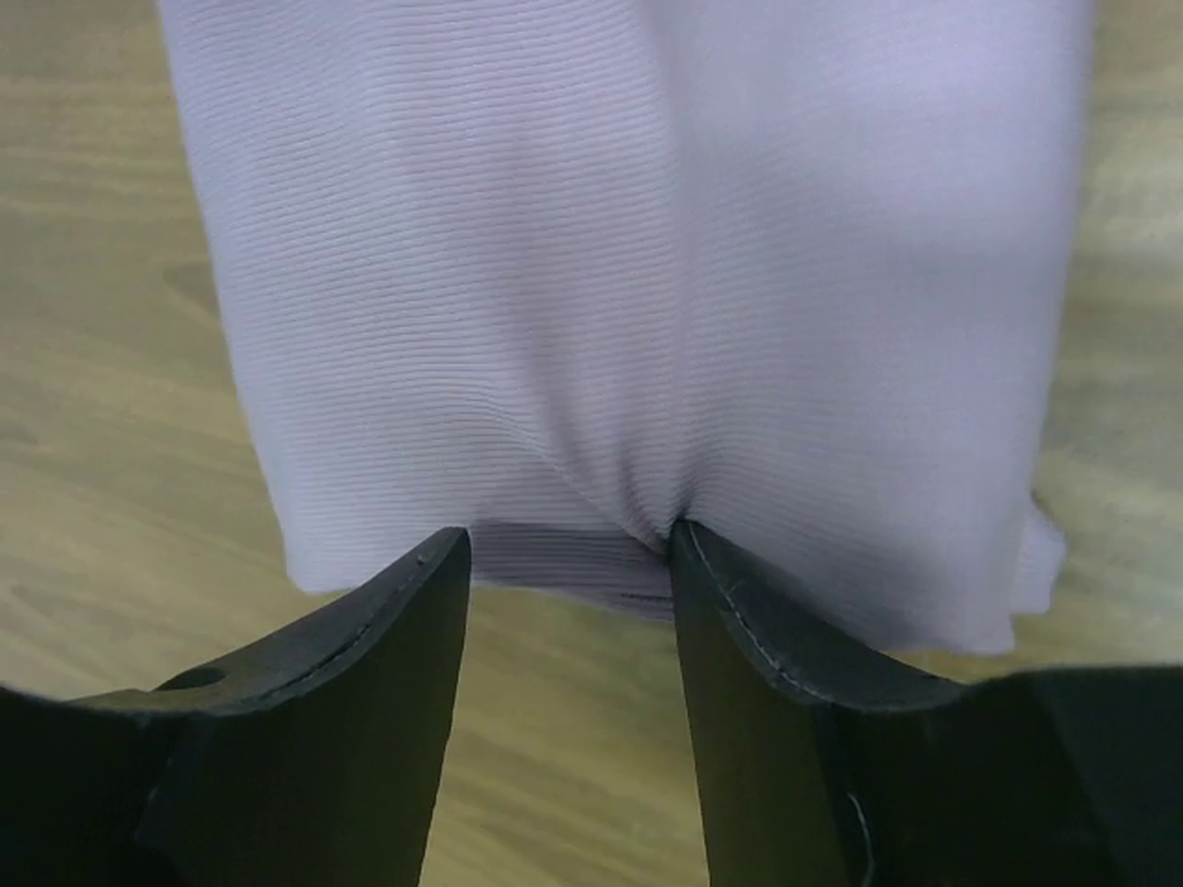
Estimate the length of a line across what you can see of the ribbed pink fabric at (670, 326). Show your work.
Real size ≈ 17.3 cm
Edges: (226, 326), (1056, 326)
Size in the image = 1056 - 226 = 830 px
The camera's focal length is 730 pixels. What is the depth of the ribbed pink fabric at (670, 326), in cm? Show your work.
Depth = focal length · real size / size in the image = 730 · 17.3 / 830 = 15.2 cm
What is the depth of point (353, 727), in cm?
7.9
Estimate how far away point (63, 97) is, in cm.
21.1
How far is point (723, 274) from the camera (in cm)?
13.7
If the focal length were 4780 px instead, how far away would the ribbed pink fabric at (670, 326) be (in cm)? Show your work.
Depth = focal length · real size / size in the image = 4780 · 17.3 / 830 = 99.6 cm
